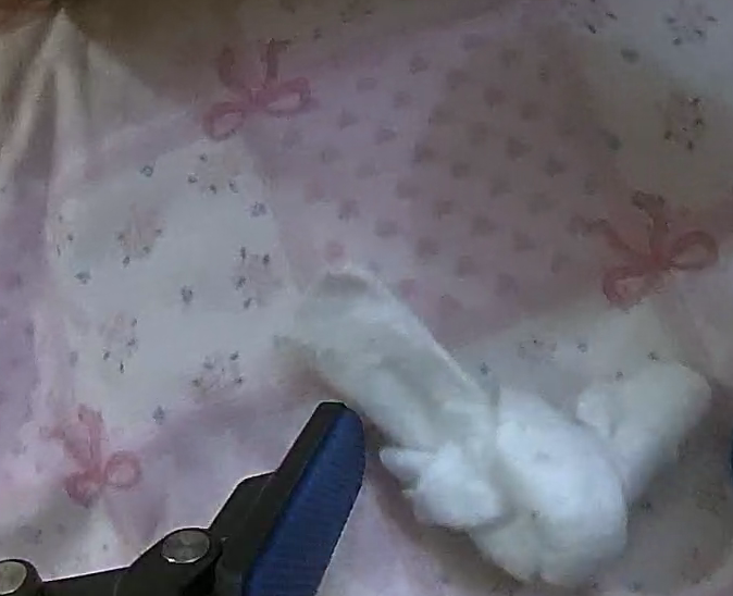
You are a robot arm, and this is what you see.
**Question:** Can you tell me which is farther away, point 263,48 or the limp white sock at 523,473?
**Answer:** point 263,48

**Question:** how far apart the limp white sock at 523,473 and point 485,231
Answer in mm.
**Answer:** 48mm

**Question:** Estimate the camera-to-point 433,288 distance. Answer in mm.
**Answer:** 130mm

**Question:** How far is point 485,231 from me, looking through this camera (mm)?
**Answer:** 129mm

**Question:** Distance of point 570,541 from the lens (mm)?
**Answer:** 100mm

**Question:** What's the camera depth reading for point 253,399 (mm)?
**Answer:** 136mm

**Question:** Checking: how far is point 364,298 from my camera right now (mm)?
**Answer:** 116mm

